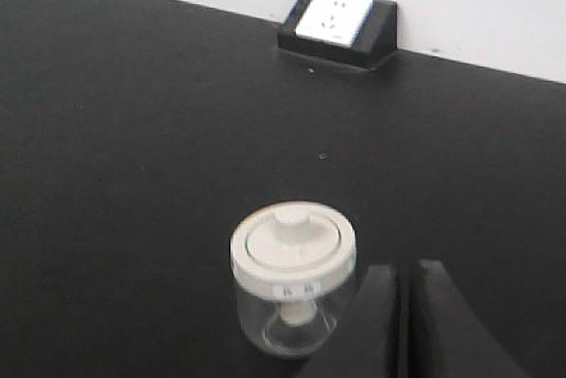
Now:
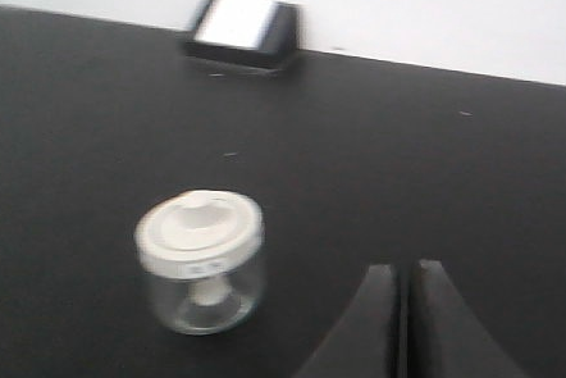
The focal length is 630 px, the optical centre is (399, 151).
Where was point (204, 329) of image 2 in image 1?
[289, 352]
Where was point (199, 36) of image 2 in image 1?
[295, 29]
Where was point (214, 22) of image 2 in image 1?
[310, 15]
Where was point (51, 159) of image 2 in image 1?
[145, 148]
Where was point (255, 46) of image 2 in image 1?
[351, 44]
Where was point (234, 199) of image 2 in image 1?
[327, 215]
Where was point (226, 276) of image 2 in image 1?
[316, 301]
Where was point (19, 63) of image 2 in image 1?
[121, 46]
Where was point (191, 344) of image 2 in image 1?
[275, 366]
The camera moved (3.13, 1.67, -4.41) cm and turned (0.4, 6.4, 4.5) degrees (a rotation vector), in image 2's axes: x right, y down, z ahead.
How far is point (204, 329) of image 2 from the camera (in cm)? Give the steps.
Same point in image 1: (289, 352)
Lens distortion: small
Corrected for the turn = (289, 352) rotated by (-0.4, -6.4, -4.5) degrees = (231, 373)
Parallax in y = 373 - 329 = 44 px
Pixels from centre = 373 - 151 = 222 px
Depth = (focal length * move down - pixels from centre * move ahead) / parallax = (630 * 1.67 - 222 * (-4.41)) / 44 = (1052.1 - (-979.02)) / 44 = 2031.12 / 44 = 46.2 cm
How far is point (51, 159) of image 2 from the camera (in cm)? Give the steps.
Same point in image 1: (145, 148)
Lens distortion: small
Corrected for the turn = (145, 148) rotated by (-0.4, -6.4, -4.5) degrees = (60, 176)
Parallax in y = 176 - 159 = 17 px
Pixels from centre = 176 - 151 = 25 px
Depth = (focal length * move down - pixels from centre * move ahead) / parallax = (630 * 1.67 - 25 * (-4.41)) / 17 = (1052.1 - (-110.25)) / 17 = 1162.35 / 17 = 68.4 cm
